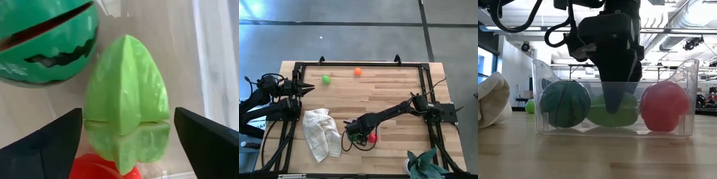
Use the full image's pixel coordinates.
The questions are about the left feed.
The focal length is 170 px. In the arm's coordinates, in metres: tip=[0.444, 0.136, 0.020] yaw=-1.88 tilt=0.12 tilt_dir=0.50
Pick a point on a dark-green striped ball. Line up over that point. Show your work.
Dark-green striped ball: at (22, 38)
Where the gripper would land: (130, 115)
Error right in the picture ≈ -0.041 m
Error up in the picture ≈ 0.048 m
Picture right, in the arm's axes = (cos(yaw), sin(yaw)) = (cos(-1.88), sin(-1.88)) = (-0.304, -0.953)
Picture up, in the arm's axes = (-sin(yaw), cos(yaw)) = (0.953, -0.304)
Move = error right · picture right + error up · picture up = -0.041 · (-0.304, -0.953) + 0.048 · (0.953, -0.304) = (0.058, 0.024) m
Target = tip + move = (0.444, 0.136) + (0.058, 0.024) = (0.502, 0.160) m
Distance to move = √(0.058² + 0.024²) = 0.063 m
Already lined up (within 0.02 m)? 0.063 ≥ 0.02, so no
